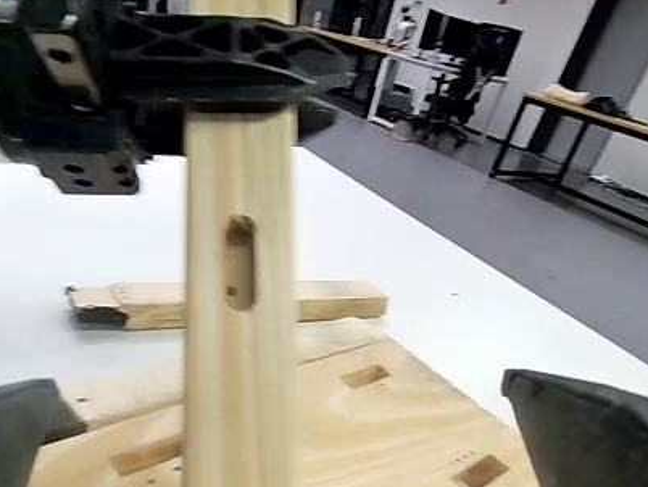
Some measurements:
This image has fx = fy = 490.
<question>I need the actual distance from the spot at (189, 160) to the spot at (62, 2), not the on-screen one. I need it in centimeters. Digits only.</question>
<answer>5.3</answer>
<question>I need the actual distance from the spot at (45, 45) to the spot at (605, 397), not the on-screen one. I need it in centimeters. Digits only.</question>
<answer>16.5</answer>
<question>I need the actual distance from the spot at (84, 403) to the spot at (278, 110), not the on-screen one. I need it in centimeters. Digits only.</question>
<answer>16.6</answer>
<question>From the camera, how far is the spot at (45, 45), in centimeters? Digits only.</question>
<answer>15.0</answer>
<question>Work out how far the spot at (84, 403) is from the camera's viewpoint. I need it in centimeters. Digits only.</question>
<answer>22.3</answer>
